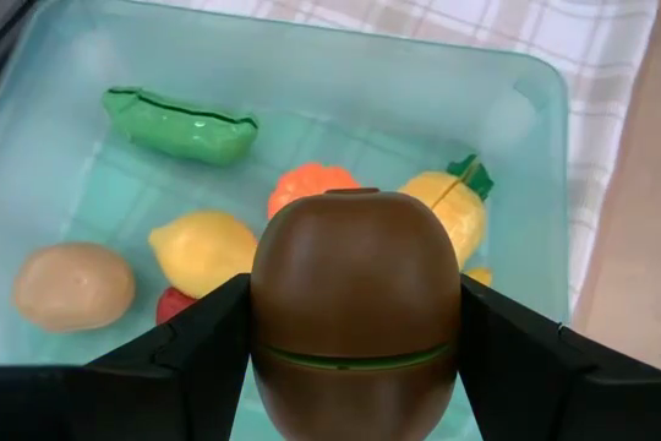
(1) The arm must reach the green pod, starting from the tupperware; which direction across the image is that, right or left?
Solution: left
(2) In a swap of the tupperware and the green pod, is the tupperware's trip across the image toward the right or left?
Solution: left
